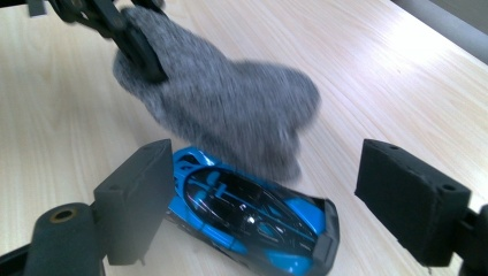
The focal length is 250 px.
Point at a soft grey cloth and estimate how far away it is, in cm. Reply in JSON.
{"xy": [236, 106], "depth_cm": 15.0}
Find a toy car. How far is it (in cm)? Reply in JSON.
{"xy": [269, 225], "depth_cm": 17.6}
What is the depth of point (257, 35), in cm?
34.8
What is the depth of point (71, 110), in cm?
25.8
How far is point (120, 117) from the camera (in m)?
0.257
